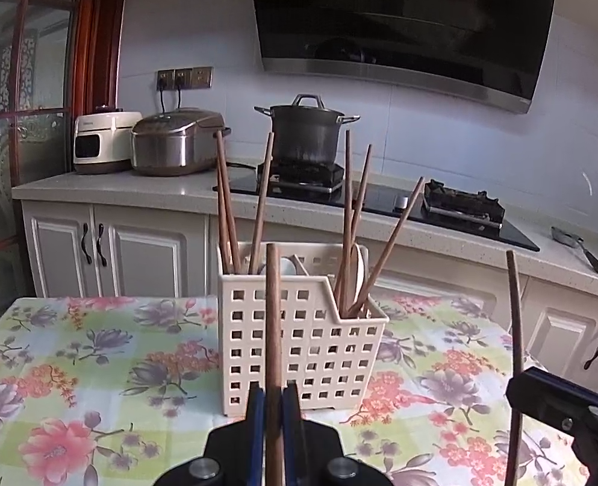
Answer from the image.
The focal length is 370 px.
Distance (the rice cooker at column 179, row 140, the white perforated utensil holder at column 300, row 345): 93.1 cm.
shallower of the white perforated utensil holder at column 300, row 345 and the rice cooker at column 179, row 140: The white perforated utensil holder.
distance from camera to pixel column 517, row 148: 113.6 cm.
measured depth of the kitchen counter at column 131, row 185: 94.7 cm.
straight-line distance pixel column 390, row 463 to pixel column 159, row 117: 112.3 cm.
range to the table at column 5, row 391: 28.7 cm.
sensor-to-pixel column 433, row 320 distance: 56.6 cm.
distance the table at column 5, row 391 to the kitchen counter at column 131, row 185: 74.6 cm.
